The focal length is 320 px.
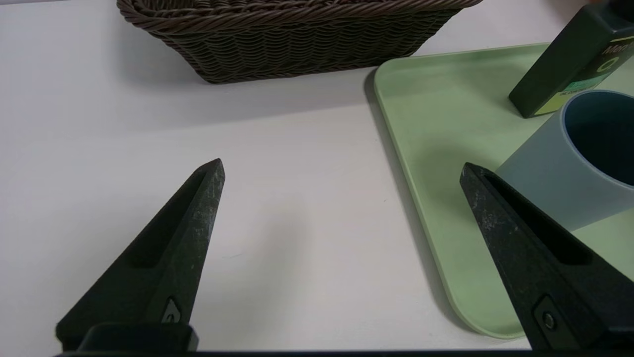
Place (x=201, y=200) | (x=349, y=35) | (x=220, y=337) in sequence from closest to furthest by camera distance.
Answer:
(x=201, y=200)
(x=220, y=337)
(x=349, y=35)

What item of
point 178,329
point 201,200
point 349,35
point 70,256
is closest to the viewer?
point 178,329

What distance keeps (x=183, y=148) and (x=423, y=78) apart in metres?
0.253

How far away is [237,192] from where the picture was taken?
0.271 meters

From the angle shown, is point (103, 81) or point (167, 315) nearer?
point (167, 315)

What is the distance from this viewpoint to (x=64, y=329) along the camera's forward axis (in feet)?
0.197

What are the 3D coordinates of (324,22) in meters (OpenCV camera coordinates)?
(0.007, -0.124, 0.249)

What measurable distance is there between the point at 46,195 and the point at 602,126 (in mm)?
423

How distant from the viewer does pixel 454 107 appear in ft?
1.051

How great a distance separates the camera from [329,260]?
0.811 feet

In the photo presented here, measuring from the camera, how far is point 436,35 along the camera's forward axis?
1.235 ft

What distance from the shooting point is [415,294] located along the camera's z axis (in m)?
0.238

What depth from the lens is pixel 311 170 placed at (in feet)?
0.932

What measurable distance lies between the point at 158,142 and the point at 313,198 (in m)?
0.152

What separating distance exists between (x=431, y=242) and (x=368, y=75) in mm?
189

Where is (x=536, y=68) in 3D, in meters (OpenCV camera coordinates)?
(0.200, -0.102, 0.287)

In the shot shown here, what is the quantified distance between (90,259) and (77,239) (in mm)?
21

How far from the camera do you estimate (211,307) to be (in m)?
0.228

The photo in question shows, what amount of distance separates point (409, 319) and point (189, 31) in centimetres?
26.0

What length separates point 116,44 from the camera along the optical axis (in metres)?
0.349

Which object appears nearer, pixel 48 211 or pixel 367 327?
pixel 367 327

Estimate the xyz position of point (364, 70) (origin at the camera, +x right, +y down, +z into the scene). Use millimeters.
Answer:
(52, -118, 344)

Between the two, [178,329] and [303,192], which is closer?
[178,329]
